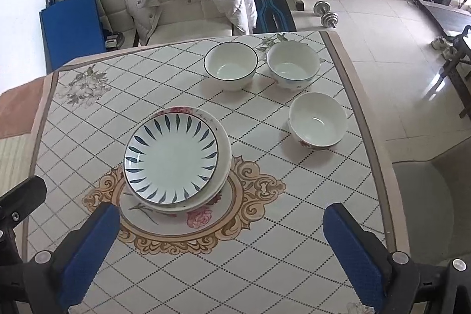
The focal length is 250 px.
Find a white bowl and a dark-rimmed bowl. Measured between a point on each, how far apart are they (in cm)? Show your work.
White bowl: pixel (317, 120), depth ≈ 47.0 cm
Dark-rimmed bowl: pixel (230, 64), depth ≈ 55.2 cm
Offset in the image plane ≈ 21.7 cm
Depth offset = 55.2 - 47.0 = 8.2 cm
Distance = √(offset in the image plane² + depth offset²) = √(21.7² + 8.2²) = 23.2 cm
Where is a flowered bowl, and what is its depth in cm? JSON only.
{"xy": [293, 64], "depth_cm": 53.1}
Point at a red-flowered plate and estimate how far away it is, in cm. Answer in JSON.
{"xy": [190, 110], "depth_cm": 47.6}
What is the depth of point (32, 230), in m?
0.428
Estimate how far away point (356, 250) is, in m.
0.079
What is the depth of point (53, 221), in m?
0.436
